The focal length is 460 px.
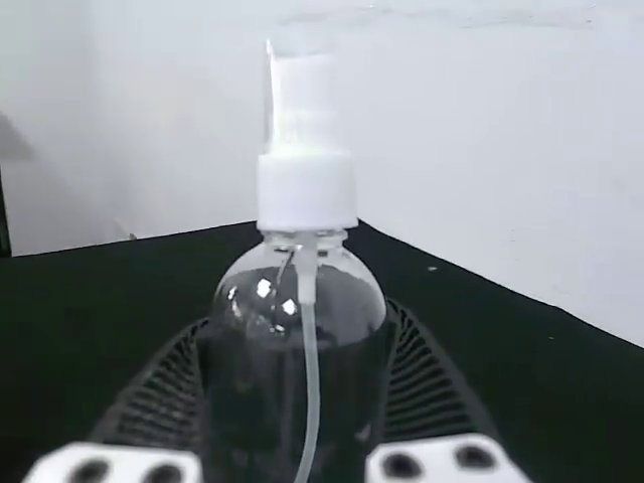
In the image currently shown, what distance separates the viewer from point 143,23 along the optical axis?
2.785 ft

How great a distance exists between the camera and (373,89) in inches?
19.82

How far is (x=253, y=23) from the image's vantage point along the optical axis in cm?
63.0

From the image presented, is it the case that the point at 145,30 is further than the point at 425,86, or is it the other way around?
the point at 145,30

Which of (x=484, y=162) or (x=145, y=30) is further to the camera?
(x=145, y=30)

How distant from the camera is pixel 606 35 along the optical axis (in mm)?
343

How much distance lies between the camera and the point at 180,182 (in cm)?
89.1

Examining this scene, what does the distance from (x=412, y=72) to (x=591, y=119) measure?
6.86 inches

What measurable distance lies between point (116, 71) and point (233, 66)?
43.1cm

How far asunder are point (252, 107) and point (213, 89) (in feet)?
0.351

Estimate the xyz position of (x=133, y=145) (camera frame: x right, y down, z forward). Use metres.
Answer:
(-0.399, -0.196, 1.003)

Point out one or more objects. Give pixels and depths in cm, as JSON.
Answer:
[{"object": "white wall", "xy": [503, 131], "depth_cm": 41.0}]

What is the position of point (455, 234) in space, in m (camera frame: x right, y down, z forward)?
(0.141, 0.000, 0.462)

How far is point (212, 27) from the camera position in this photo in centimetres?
69.9

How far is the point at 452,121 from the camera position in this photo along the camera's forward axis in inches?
17.44

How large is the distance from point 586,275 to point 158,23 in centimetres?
77.7

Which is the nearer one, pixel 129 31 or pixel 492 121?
pixel 492 121

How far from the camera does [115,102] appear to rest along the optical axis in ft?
3.331
